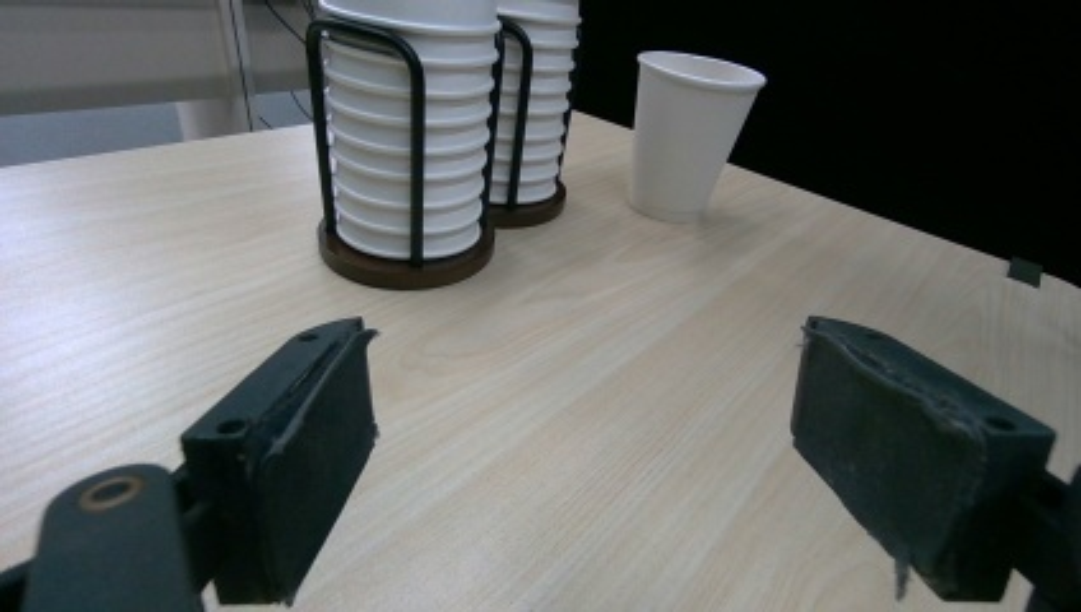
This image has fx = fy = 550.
Width across the cup seen at (697, 90), please. Reply in plain English.
2.8 in or so.

From the image, estimate how long the cup seen at (697, 90) really is. Reply in plain English.
Roughly 4.7 in.

What's the depth of the cup seen at (697, 90) in this frame? Reply in plain English.
13.8 in or so.

